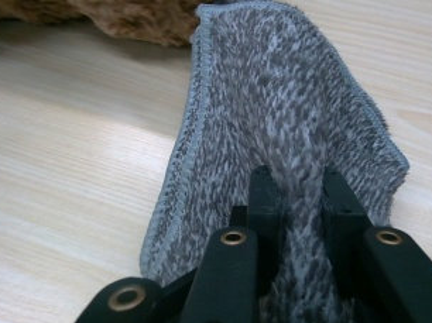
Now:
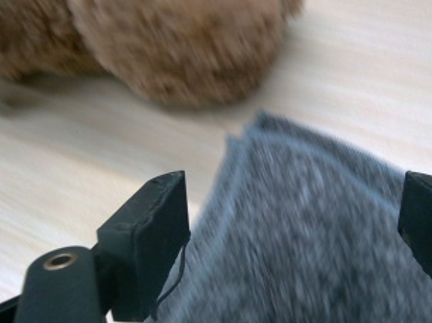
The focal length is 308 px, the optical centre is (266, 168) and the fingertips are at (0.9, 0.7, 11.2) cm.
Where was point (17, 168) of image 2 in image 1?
out of view
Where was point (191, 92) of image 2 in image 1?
[157, 24]
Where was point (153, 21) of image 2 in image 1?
out of view
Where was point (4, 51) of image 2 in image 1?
out of view
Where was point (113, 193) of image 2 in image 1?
[80, 128]
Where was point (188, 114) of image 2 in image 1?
[156, 61]
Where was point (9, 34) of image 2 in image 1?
out of view
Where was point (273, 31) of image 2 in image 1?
out of view
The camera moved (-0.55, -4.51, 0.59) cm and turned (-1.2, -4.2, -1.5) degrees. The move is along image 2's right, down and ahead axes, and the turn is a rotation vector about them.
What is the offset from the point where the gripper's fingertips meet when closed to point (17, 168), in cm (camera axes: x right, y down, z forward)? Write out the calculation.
Match in image 1: out of view, so can't triangulate
Estimated depth ≈ 19.2 cm
Right of the camera ≈ -15.7 cm
Down from the camera ≈ 0.0 cm
Offset = (right, down, depth) - fingertips = (-15.7, 0.0, 19.2) - (0.9, 0.7, 11.2) = (-16.6, -0.7, 8.0) cm
Between the fingers? no
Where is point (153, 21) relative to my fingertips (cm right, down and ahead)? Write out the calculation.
Match in image 1: out of view, so can't triangulate
Estimated depth ≈ 15.8 cm
Right of the camera = (x - centre x) · depth / focal length = (153 - 266) · 15.8 / 308 = -5.8 cm
Down from the camera = (y - centre y) · depth / focal length = (21 - 168) · 15.8 / 308 = -7.5 cm
Offset = (right, down, depth) - fingertips = (-5.8, -7.5, 15.8) - (0.9, 0.7, 11.2) = (-6.7, -8.2, 4.6) cm
Between the fingers? no
